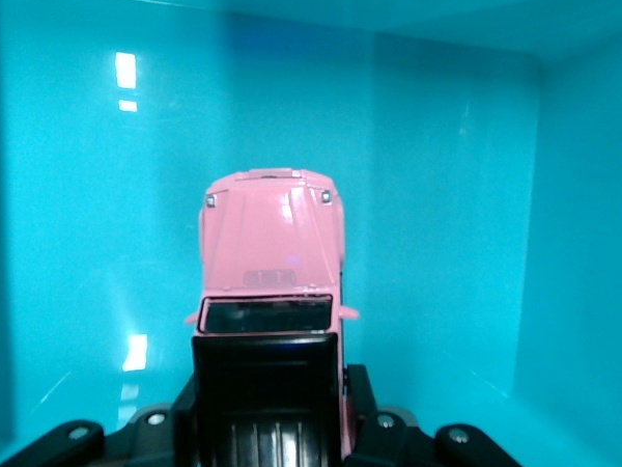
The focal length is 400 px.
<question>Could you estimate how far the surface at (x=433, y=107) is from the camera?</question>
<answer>around 238 mm</answer>
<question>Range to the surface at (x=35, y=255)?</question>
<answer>around 201 mm</answer>
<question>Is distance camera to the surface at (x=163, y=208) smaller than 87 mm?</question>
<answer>nope</answer>
